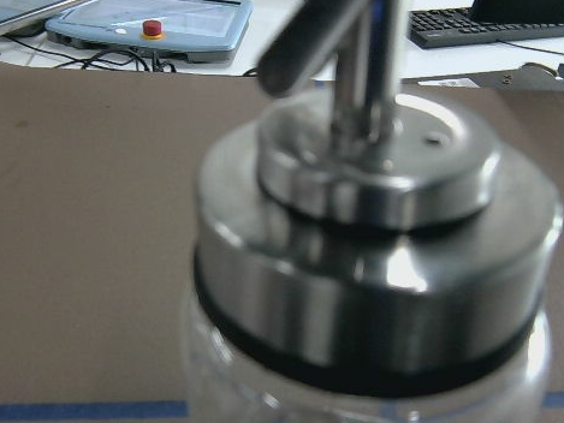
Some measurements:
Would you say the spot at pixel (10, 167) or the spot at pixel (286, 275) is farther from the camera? spot at pixel (10, 167)
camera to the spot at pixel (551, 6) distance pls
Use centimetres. 72.3
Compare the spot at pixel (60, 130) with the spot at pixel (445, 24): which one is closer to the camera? spot at pixel (60, 130)
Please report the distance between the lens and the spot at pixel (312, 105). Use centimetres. 25.0
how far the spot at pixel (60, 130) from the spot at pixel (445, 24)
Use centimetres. 78.8
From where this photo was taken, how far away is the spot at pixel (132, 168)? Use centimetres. 46.6
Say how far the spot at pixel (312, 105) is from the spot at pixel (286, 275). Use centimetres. 8.5
